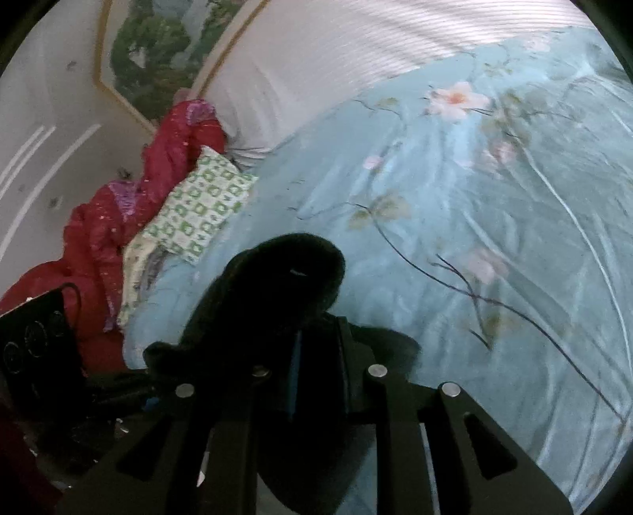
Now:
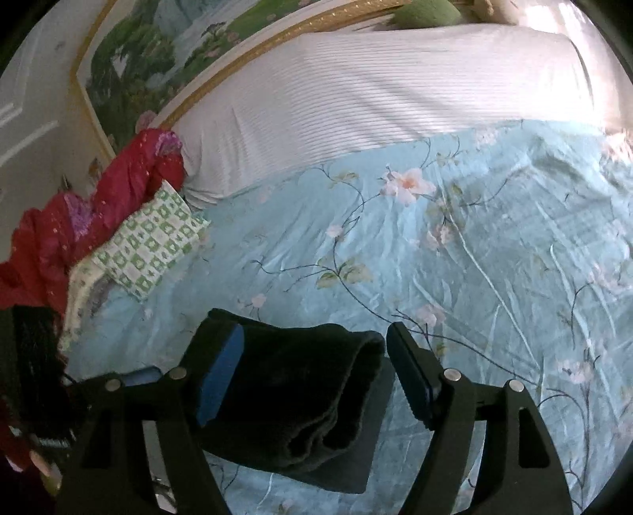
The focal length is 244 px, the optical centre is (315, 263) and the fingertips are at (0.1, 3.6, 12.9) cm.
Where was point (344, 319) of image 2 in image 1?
[370, 269]
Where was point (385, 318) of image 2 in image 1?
[421, 268]
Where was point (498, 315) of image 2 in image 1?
[587, 273]
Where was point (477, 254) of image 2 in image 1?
[551, 175]
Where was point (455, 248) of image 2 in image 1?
[521, 168]
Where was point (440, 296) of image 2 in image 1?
[502, 237]
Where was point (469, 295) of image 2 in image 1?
[542, 236]
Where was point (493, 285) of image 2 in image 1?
[577, 221]
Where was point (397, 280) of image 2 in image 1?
[443, 214]
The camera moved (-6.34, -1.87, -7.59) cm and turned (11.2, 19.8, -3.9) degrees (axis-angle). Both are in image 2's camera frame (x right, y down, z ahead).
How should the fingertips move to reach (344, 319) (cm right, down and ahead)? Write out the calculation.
In image 1: (370, 269)
Lens distortion: small
Without the rotation = (370, 269) rotated by (-11.2, -19.8, 3.9) degrees = (283, 318)
Disparity in x = 283 - 344 = -61 px
Pixels from centre = 283 - 315 = -32 px
Depth = (focal length · move right - pixels from centre · move ahead) / disparity = (244 · (-6.34) - (-32) · (-7.59)) / (-61) = (-1546.96 - 242.88) / (-61) = -1789.84 / (-61) = 29.3 cm
Right of the camera = (x - centre x) · depth / focal length = (344 - 315) · 29.3 / 244 = 3.5 cm
Down from the camera = (y - centre y) · depth / focal length = (319 - 263) · 29.3 / 244 = 6.7 cm
Offset = (right, down, depth) - fingertips = (3.5, 6.7, 29.3) - (0.1, 3.6, 12.9) = (3.4, 3.1, 16.4) cm
Would the fingertips close on that exact spot? no
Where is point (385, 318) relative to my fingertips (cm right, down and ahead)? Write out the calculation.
In image 1: (421, 268)
Lens distortion: small
Without the rotation = (421, 268) rotated by (-11.2, -19.8, 3.9) degrees = (330, 319)
Disparity in x = 330 - 385 = -55 px
Pixels from centre = 330 - 315 = 15 px
Depth = (focal length · move right - pixels from centre · move ahead) / disparity = (244 · (-6.34) - 15 · (-7.59)) / (-55) = (-1546.96 - (-113.85)) / (-55) = -1433.11 / (-55) = 26.1 cm
Right of the camera ≈ 7.9 cm
Down from the camera ≈ 6.2 cm
Offset = (right, down, depth) - fingertips = (7.9, 6.2, 26.1) - (0.1, 3.6, 12.9) = (7.8, 2.6, 13.2) cm
Would the fingertips close on that exact spot? no
